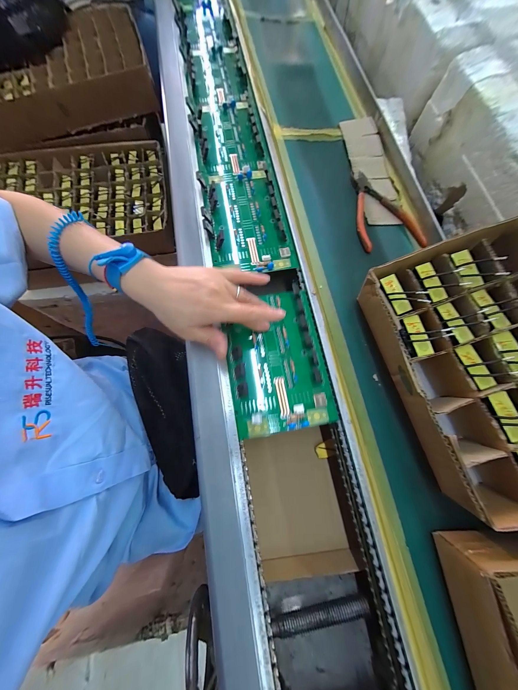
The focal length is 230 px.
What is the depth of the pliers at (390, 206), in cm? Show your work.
Edges: (364, 175), (365, 252)
Real size across the view: about 12.0 cm
Apparent size = sqrt((365 - 364)^2 + (252 - 175)^2) = 77 px
Distance from the camera = focal length * real size / apparent size = 230 * 12.0 / 77 = 35.8 cm
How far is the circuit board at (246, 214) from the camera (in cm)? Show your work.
Edges: (252, 170), (251, 269)
Real size across the view: about 15.0 cm
Apparent size = sqrt((252 - 251)^2 + (269 - 170)^2) = 99 px
Distance from the camera = focal length * real size / apparent size = 230 * 15.0 / 99 = 34.8 cm
